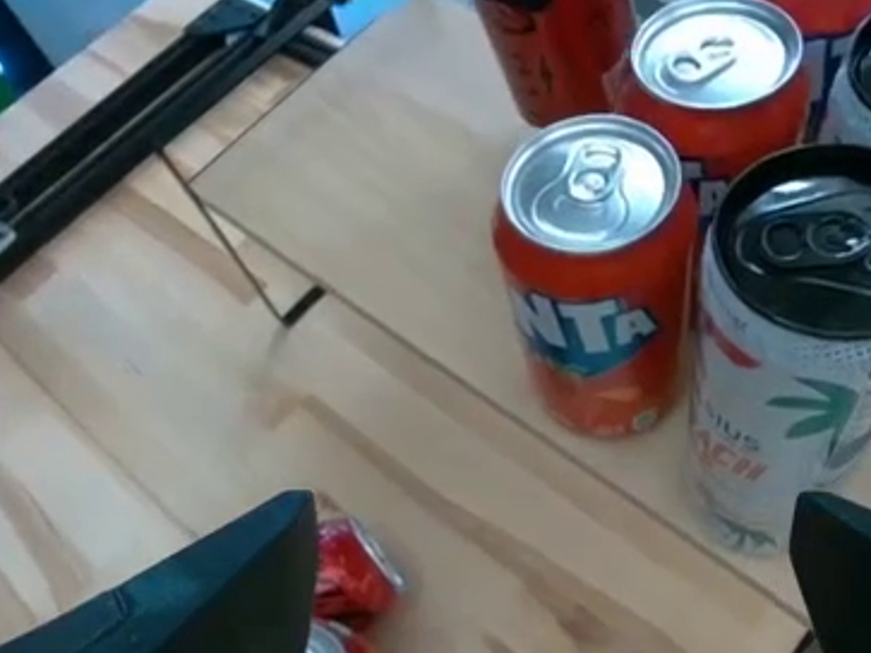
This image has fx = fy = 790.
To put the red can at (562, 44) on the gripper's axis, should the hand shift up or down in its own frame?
up
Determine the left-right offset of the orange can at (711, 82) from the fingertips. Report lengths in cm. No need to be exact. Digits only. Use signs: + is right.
5
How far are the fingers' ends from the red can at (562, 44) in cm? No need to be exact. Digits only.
28
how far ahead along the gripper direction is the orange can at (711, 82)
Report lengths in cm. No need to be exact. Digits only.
17
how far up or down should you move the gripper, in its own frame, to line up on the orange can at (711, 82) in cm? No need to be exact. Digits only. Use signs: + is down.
-6
